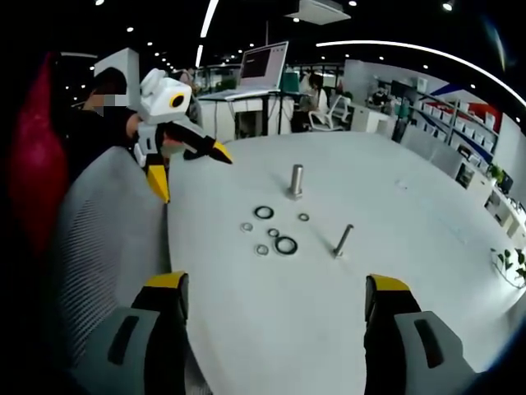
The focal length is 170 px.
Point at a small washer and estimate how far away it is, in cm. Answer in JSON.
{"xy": [291, 251], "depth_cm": 24.0}
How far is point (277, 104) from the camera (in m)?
1.829
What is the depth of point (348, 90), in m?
3.287
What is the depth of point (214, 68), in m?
3.296
